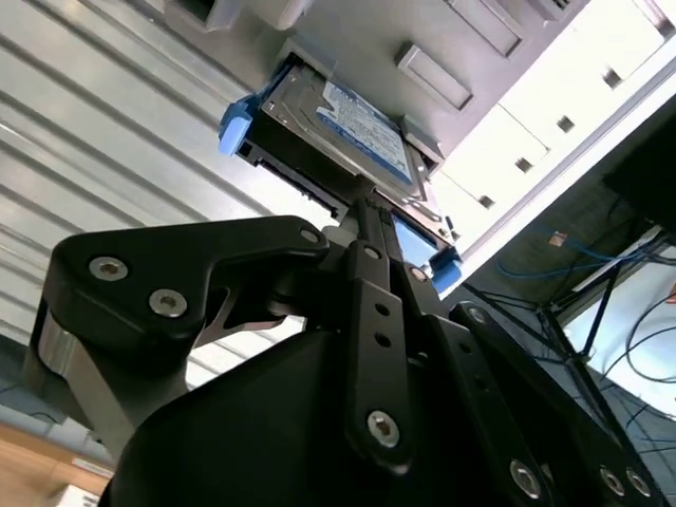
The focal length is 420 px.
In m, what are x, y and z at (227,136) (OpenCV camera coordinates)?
(-0.040, -0.042, 0.154)

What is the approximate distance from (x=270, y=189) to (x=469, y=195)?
0.531ft

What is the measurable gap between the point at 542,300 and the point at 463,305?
1422mm

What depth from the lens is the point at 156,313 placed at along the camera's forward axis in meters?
0.07

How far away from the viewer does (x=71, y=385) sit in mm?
79

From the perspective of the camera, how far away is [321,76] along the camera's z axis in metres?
0.26

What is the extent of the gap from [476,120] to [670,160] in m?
1.06

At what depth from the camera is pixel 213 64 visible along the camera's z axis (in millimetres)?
295

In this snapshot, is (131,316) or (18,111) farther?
(18,111)

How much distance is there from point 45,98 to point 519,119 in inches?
13.90

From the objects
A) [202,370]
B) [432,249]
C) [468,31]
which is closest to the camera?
[432,249]

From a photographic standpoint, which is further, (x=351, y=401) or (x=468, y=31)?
(x=468, y=31)

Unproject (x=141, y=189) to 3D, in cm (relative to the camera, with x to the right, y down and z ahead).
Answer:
(-16.4, -5.1, 34.7)

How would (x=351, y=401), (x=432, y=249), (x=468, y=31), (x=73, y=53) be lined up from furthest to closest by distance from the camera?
1. (x=73, y=53)
2. (x=468, y=31)
3. (x=432, y=249)
4. (x=351, y=401)

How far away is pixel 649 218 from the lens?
39.36 inches

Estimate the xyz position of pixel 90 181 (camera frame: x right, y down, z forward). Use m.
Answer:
(-0.205, -0.058, 0.345)

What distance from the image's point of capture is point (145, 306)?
0.07m

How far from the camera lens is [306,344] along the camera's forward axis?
0.278ft

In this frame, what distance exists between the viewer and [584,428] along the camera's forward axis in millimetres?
90

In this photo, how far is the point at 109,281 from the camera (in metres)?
0.07

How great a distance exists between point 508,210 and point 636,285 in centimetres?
112.6

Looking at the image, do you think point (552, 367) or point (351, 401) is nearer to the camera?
point (351, 401)

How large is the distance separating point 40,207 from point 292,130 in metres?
0.31
